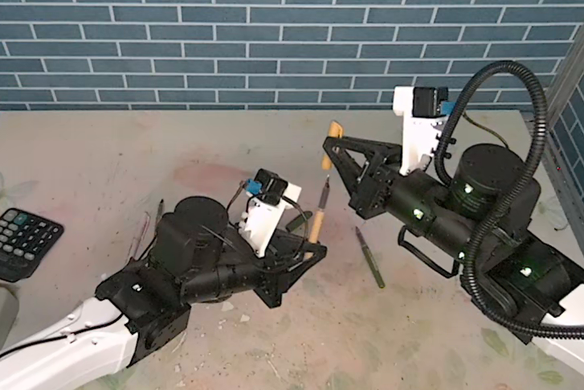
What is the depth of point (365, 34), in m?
1.118
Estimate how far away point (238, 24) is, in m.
1.096
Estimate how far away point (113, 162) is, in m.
1.161
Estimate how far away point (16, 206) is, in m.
1.096
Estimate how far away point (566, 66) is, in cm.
117.2
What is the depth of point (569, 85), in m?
1.206
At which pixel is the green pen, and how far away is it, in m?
(377, 275), 0.994 m
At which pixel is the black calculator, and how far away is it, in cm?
(10, 249), 100.6 cm
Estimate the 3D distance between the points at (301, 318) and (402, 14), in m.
0.572
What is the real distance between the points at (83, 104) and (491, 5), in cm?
82.5
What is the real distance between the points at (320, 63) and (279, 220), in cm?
58.1
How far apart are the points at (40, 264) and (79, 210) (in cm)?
12.4
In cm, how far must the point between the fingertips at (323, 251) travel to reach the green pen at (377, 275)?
29.6
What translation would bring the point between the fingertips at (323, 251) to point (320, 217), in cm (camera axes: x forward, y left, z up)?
-2.3, 0.6, 4.4
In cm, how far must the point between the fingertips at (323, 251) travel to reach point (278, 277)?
10.3
